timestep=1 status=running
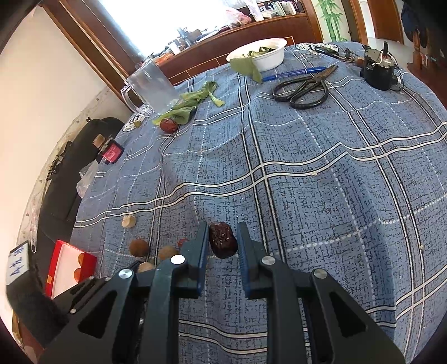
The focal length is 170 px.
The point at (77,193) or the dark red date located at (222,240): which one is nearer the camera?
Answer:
Of the dark red date located at (222,240) and the point at (77,193), the one nearer the lens is the dark red date located at (222,240).
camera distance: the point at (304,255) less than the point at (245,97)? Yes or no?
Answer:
Yes
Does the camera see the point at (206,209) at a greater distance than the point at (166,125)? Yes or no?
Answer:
No
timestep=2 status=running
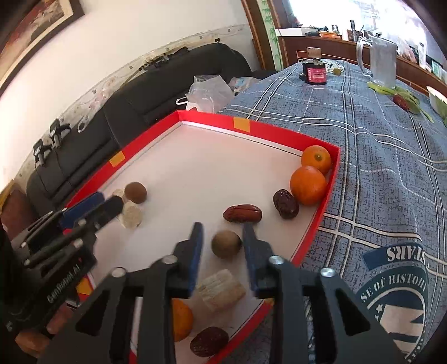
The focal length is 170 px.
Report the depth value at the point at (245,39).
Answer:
The depth of the point at (245,39) is 44.5 in.
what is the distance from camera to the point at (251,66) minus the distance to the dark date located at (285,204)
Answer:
The distance from the camera to the point at (251,66) exceeds that to the dark date located at (285,204) by 45.1 in.
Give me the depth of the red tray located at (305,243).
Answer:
From the lens, the red tray located at (305,243) is about 4.0 in away.
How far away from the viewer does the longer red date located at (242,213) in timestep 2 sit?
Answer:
The distance between the lens and the longer red date located at (242,213) in timestep 2 is 5.2 in.
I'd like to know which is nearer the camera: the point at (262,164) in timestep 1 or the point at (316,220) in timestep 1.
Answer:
Between the point at (316,220) in timestep 1 and the point at (262,164) in timestep 1, the nearer to the camera turns out to be the point at (316,220) in timestep 1.
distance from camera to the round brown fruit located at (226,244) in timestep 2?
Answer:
Along the camera's viewing axis, the round brown fruit located at (226,244) in timestep 2 is 4.4 in out.
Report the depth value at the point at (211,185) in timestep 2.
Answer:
In camera coordinates, the point at (211,185) in timestep 2 has a depth of 7.0 in.
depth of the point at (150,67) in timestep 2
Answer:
Seen from the camera, the point at (150,67) in timestep 2 lies at a depth of 32.7 in.
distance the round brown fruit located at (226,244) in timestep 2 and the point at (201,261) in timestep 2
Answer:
The round brown fruit located at (226,244) in timestep 2 and the point at (201,261) in timestep 2 are 1.3 in apart.
